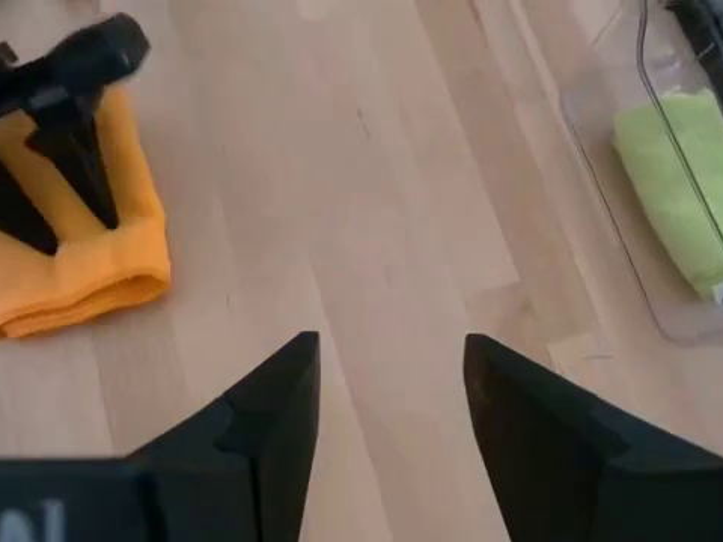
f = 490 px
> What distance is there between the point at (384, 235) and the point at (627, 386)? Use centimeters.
19.8 centimeters.
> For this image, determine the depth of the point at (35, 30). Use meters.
0.333 meters.
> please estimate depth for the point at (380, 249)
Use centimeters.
33.3 centimeters.
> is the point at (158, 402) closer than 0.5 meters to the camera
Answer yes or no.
Yes.
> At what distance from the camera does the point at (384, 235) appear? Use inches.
13.2 inches.
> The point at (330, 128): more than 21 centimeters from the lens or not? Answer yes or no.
Yes.
